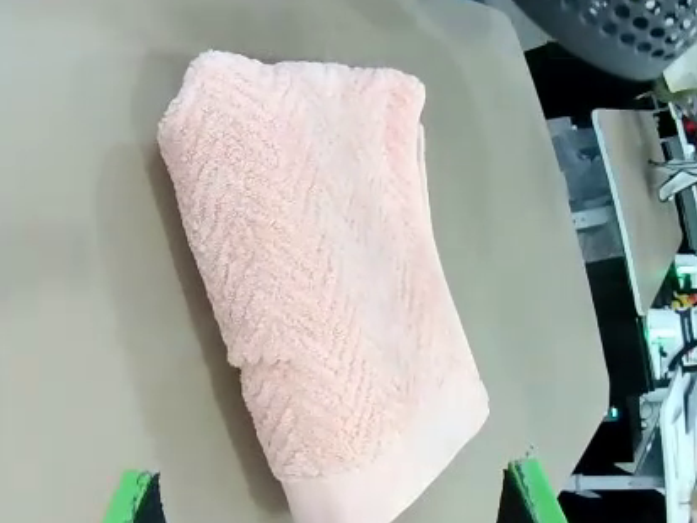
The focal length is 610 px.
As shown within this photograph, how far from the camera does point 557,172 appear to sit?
2.712 ft

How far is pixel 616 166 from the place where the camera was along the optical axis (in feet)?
5.475

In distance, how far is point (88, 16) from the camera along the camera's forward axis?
29.2 centimetres

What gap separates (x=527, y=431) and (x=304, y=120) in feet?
1.449

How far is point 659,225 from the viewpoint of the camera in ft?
6.739

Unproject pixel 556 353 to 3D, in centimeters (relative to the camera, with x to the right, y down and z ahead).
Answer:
(24.9, 10.7, 69.9)

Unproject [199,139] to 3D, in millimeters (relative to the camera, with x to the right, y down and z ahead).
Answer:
(-70, -59, 282)

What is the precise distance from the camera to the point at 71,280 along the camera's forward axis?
0.264 meters

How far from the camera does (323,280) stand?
29.8cm

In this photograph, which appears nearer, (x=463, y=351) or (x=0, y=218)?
(x=0, y=218)

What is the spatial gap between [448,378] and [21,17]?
325mm

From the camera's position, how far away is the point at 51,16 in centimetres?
27.5

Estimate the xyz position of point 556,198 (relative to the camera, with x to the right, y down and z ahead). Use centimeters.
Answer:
(28.0, -8.8, 79.4)

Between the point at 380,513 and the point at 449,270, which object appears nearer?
the point at 380,513

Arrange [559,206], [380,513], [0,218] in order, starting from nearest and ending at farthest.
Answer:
[0,218], [380,513], [559,206]

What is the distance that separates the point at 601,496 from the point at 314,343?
7.257ft

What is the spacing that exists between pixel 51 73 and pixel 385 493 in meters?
0.275

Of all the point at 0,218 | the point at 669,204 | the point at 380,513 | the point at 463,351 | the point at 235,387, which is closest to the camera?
the point at 0,218

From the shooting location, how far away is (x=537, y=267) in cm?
69.5

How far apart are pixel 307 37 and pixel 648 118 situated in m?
2.260

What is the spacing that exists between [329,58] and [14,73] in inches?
10.06

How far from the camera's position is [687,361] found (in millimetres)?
1726

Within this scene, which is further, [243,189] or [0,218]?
[243,189]
